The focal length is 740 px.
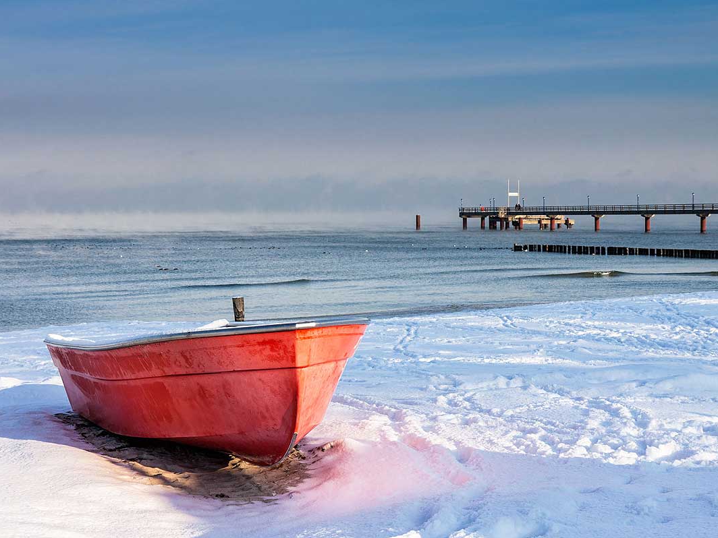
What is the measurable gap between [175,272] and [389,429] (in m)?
38.4

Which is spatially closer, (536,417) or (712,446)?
(712,446)

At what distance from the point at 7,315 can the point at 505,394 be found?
2228 cm

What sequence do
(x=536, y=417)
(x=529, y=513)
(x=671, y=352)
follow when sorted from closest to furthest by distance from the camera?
1. (x=529, y=513)
2. (x=536, y=417)
3. (x=671, y=352)

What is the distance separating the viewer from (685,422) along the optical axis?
24.9ft

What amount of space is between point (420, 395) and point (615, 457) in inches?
125

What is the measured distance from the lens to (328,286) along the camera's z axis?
35405mm

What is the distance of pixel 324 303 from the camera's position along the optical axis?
2833cm

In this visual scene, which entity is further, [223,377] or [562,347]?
[562,347]

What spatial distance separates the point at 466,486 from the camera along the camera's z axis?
6.30 meters

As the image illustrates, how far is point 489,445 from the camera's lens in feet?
23.7

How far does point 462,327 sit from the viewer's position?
15.6 meters

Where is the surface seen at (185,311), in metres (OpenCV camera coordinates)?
(-6.00, 1.46, 25.71)

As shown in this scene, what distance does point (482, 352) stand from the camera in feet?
40.7

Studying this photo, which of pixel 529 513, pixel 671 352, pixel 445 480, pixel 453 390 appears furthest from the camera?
pixel 671 352

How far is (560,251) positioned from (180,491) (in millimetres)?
59317

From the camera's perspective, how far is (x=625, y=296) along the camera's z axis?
28822 millimetres

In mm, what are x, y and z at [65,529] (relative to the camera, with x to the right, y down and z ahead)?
(-2182, 1941, 5537)

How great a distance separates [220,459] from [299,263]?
4711 centimetres

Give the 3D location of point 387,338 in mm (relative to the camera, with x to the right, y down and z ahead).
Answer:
(564, 1360, 14633)

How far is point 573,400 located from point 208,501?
4.42m

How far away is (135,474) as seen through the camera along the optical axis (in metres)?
7.33

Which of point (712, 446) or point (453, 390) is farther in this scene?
point (453, 390)
